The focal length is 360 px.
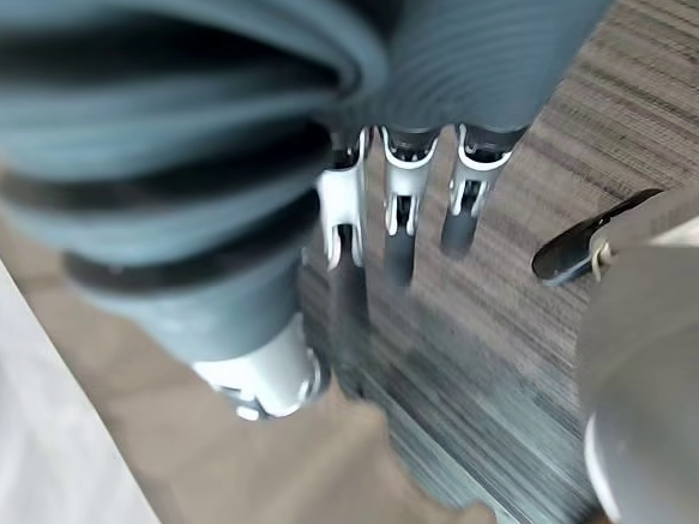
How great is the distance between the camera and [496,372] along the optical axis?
2.013 ft

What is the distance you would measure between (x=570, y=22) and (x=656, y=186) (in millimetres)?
531

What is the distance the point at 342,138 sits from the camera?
0.099m

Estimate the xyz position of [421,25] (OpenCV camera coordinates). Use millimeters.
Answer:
(12, -39, 62)

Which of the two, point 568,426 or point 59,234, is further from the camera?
point 568,426

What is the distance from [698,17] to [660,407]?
1.767 ft

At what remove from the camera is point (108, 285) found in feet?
0.198

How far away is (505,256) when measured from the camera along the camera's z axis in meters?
0.585

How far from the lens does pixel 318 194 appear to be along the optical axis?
74mm

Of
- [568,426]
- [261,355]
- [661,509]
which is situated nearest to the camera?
[261,355]

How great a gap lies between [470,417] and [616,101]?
1.761ft

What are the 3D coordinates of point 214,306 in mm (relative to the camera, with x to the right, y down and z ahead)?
(-24, 8, 65)

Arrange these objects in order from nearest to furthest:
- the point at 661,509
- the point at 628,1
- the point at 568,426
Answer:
the point at 661,509
the point at 628,1
the point at 568,426

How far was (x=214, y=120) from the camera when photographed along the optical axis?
0.049 m

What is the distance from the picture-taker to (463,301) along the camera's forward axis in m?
0.629

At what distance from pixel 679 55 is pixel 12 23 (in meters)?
0.632

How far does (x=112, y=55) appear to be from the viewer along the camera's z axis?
40mm

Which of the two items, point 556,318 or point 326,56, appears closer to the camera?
point 326,56

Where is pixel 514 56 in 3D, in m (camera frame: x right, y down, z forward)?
(0.032, -0.039, 0.072)

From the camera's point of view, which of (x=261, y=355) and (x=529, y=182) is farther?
(x=529, y=182)

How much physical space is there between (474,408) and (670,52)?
1.903ft

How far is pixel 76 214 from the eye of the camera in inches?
1.96

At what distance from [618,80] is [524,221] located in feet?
0.681
